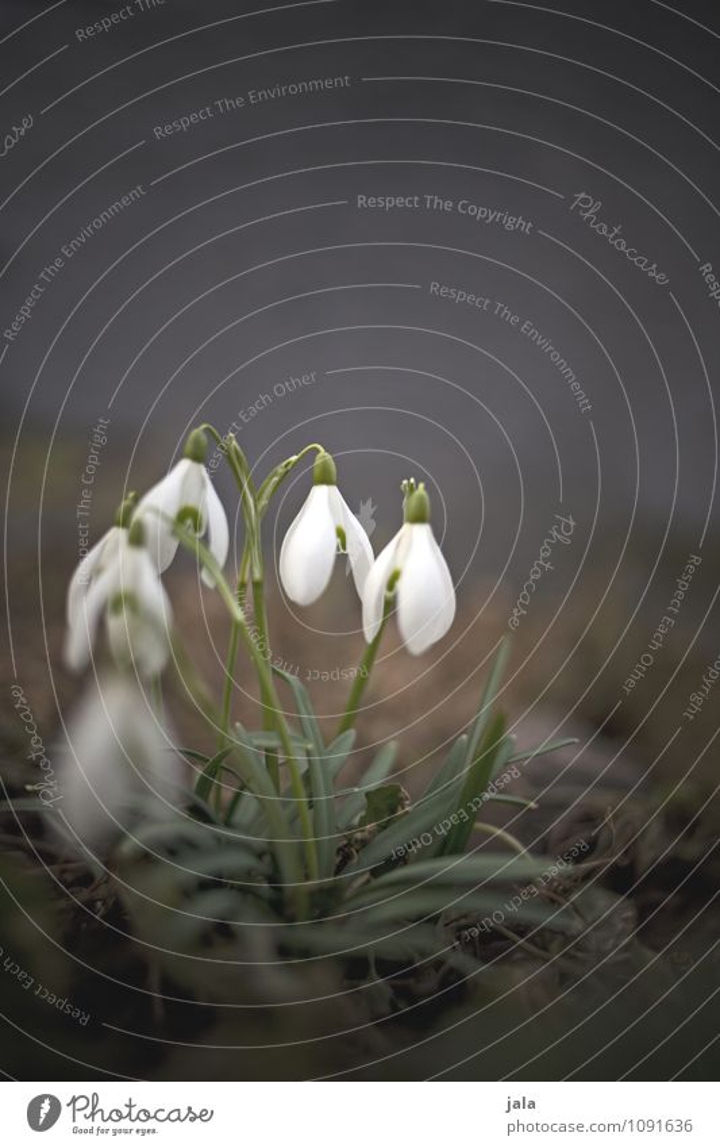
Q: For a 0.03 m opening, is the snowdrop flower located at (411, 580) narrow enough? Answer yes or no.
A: yes
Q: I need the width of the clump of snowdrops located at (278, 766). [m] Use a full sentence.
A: To grasp the clump of snowdrops located at (278, 766), the gripper must open about 0.094 m.
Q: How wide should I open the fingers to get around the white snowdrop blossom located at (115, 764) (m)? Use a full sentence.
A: The estimated width of the white snowdrop blossom located at (115, 764) is 0.022 m.
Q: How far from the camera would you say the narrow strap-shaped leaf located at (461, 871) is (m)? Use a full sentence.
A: The narrow strap-shaped leaf located at (461, 871) appears at a camera distance of 0.285 m.
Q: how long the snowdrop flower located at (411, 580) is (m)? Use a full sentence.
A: In real life, the snowdrop flower located at (411, 580) is about 0.029 m long.
